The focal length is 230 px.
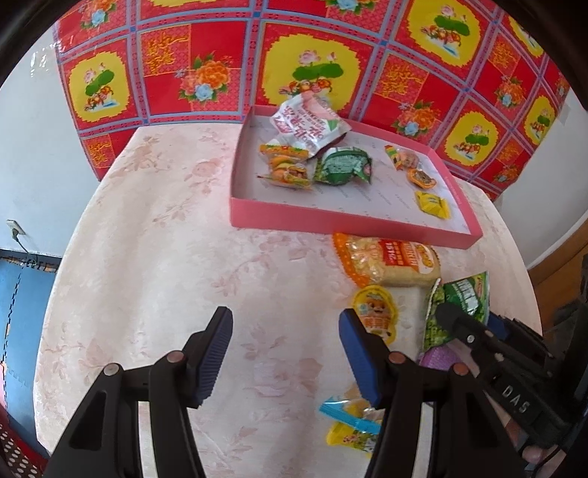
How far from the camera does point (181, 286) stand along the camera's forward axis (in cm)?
14.3

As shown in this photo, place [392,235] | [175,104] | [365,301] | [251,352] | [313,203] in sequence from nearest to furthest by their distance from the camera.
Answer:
[251,352]
[365,301]
[392,235]
[313,203]
[175,104]

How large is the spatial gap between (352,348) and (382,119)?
30.9cm

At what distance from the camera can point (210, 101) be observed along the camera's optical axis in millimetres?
246

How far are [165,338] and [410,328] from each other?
0.597 ft

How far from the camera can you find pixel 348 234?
0.19 metres

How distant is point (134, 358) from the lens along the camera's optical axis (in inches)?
4.20

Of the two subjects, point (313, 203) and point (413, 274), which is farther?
point (313, 203)

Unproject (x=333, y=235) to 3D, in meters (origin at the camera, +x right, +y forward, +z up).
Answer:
(0.032, 0.186, 0.003)

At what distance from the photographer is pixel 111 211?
160 millimetres

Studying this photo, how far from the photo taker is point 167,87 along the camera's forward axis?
212 millimetres

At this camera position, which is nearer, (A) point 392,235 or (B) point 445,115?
(A) point 392,235

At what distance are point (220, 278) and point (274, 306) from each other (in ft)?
0.14

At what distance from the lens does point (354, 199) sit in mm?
225

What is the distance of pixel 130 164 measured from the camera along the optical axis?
19.6 centimetres

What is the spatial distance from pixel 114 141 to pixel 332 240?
1.162 ft

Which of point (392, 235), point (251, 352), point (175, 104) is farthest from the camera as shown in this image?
point (175, 104)

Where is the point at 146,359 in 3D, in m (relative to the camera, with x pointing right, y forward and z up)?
(-0.094, 0.109, -0.076)

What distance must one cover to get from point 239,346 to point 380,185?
0.734 feet

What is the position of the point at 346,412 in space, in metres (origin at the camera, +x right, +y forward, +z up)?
(0.032, 0.104, -0.101)

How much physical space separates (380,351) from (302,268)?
0.334ft

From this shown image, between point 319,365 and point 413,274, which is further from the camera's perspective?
point 413,274

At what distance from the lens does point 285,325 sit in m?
0.14
